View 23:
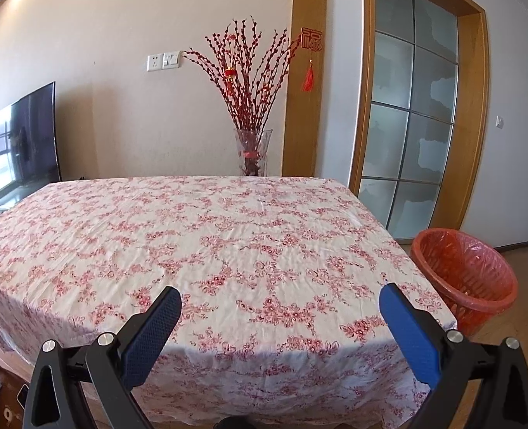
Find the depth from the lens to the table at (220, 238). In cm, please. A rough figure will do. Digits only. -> 42
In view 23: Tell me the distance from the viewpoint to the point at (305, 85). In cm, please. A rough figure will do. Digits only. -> 54
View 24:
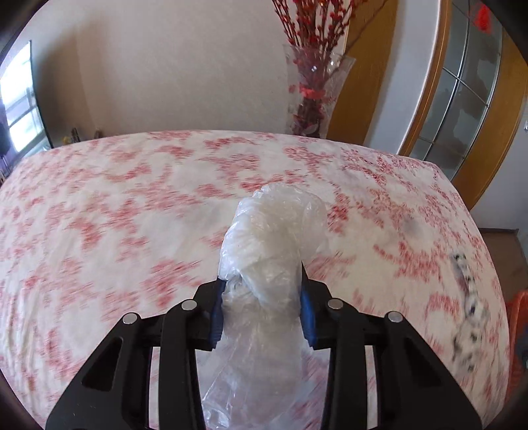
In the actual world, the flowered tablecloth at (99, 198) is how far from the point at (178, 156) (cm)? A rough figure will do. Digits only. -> 12
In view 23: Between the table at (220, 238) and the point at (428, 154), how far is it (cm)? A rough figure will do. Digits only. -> 174
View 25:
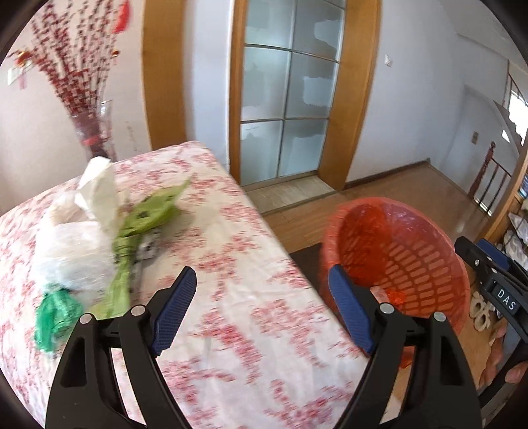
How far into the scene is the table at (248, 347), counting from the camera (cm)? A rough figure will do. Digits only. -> 15
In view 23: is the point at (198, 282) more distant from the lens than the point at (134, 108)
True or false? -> false
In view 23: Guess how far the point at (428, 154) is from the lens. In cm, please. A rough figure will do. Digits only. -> 146
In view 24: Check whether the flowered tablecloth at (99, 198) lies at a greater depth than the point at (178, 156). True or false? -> false
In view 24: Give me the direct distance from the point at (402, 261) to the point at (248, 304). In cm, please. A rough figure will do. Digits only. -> 16
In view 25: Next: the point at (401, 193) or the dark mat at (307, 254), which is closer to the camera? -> dark mat at (307, 254)
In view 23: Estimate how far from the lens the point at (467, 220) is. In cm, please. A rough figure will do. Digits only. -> 138
